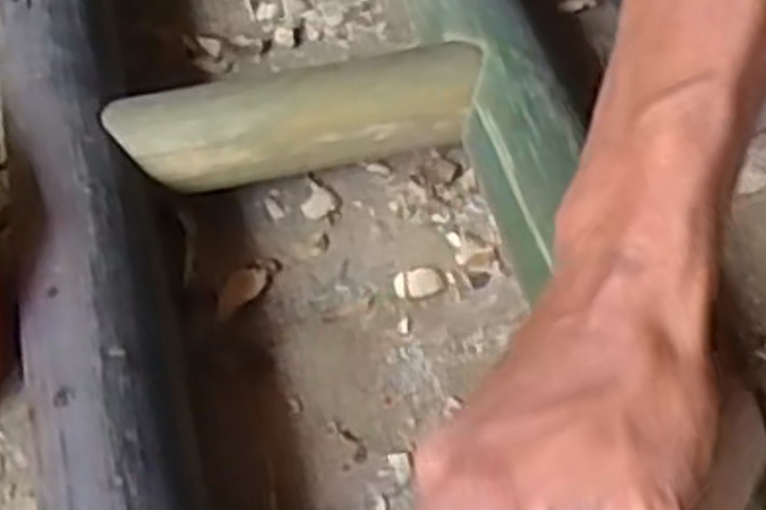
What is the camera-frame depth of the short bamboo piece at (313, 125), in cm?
56.2
